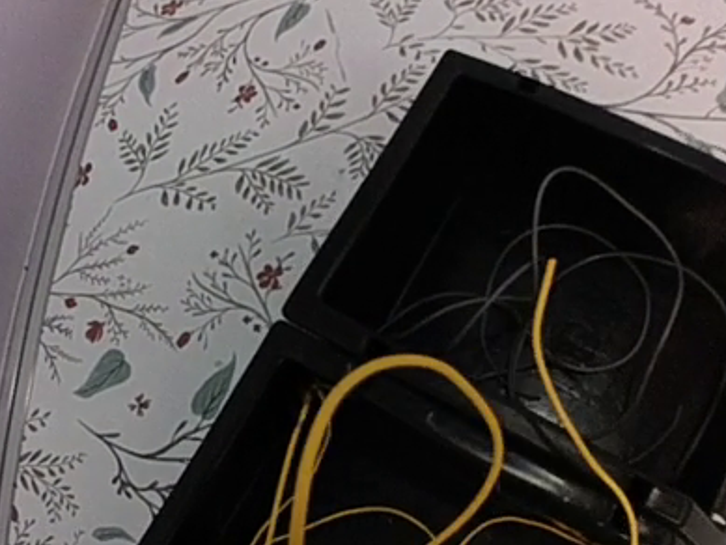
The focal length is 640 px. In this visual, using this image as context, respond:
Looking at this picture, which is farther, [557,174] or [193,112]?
[193,112]

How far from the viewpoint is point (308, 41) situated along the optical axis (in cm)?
35.0

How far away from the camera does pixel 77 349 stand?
0.301 meters

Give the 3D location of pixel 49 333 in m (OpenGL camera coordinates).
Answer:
(-0.166, -0.031, -0.308)

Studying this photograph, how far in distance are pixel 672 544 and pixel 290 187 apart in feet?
0.767

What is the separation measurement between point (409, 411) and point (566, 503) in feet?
0.177

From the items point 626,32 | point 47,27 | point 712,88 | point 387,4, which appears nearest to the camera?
point 712,88

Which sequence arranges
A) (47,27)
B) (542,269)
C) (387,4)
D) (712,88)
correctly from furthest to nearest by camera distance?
(47,27) > (387,4) > (712,88) > (542,269)

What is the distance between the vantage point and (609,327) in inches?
10.15

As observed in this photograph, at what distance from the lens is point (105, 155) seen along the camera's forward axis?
1.136 feet

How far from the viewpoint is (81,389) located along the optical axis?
29.2 centimetres

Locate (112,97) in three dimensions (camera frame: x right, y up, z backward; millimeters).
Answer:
(-153, 110, -364)

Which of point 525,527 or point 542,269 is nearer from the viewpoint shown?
point 525,527

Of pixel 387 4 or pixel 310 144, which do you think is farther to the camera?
pixel 387 4

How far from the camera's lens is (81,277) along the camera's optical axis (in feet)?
1.040

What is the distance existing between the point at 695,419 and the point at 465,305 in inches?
4.36

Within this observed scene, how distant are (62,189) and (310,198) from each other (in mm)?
175

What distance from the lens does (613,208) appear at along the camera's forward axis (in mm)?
250

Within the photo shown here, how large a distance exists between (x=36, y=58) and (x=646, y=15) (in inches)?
15.53

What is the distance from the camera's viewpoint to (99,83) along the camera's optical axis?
0.379 metres

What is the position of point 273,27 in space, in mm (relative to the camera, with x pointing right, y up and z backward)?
(-51, 148, -360)

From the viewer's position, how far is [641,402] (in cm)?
24.3
